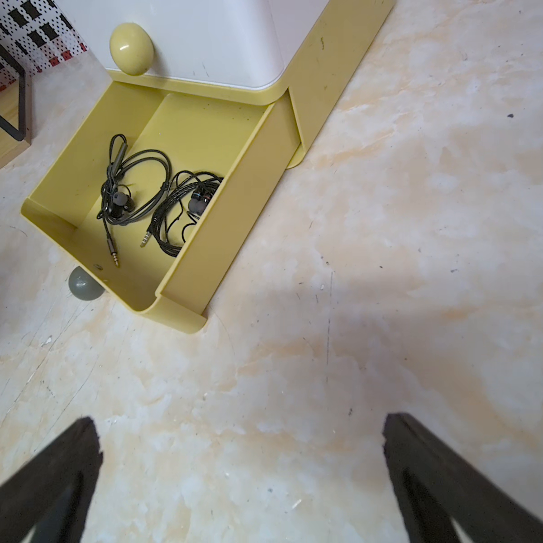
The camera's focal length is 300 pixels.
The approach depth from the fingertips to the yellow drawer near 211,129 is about 26.8cm.
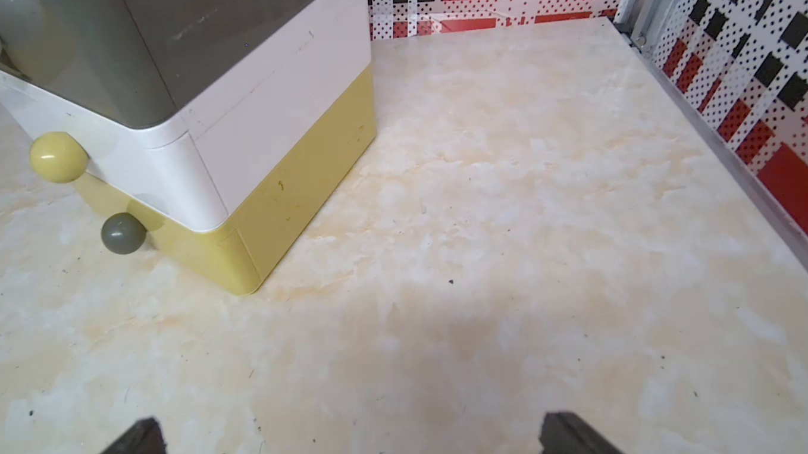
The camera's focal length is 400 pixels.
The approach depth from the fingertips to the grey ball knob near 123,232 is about 18.9cm.
